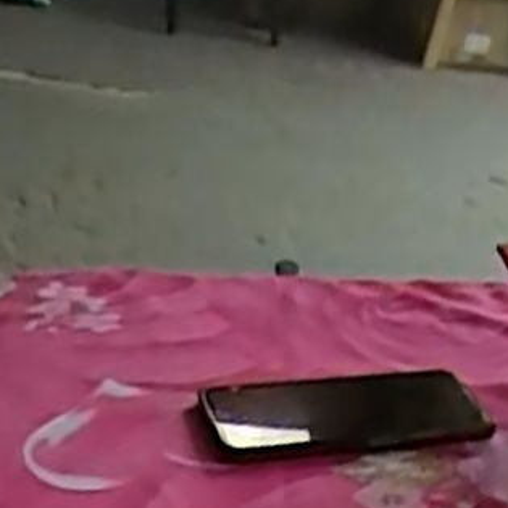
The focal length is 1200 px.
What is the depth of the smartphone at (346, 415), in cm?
68.7
